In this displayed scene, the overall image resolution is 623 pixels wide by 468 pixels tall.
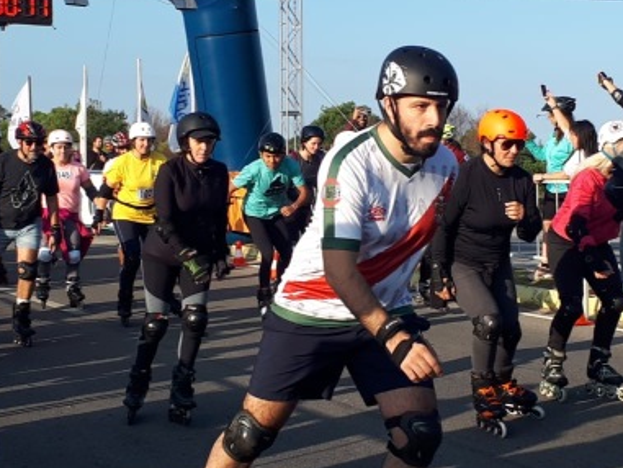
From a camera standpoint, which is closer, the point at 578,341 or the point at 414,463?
the point at 414,463

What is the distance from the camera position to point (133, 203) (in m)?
12.9

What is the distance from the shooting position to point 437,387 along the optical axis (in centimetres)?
896

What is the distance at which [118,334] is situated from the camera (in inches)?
468

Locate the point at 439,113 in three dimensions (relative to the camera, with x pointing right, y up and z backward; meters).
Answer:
(0.46, 0.44, -4.53)

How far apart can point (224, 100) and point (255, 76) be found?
792 mm

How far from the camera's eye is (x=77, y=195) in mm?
14784

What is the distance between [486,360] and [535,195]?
1.20 metres

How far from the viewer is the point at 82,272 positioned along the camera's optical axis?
60.3ft

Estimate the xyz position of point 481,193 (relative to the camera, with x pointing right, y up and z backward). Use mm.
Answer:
(1070, 252, -7842)

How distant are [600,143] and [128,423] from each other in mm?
3604

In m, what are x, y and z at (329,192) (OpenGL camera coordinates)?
(0.06, 0.15, -4.47)

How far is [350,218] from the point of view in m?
4.43

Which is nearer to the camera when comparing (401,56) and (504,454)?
(401,56)

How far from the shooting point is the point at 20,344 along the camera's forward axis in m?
11.2

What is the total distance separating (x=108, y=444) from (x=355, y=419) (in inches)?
61.1

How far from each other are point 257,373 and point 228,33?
60.6ft

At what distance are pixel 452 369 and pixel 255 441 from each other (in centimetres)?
538

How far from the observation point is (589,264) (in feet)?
28.2

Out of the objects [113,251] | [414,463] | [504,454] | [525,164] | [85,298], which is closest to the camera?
[414,463]

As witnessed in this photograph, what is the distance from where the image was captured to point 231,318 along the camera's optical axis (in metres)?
13.2

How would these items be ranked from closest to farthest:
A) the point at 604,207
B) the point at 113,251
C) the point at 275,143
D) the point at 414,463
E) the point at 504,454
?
the point at 414,463 → the point at 504,454 → the point at 604,207 → the point at 275,143 → the point at 113,251
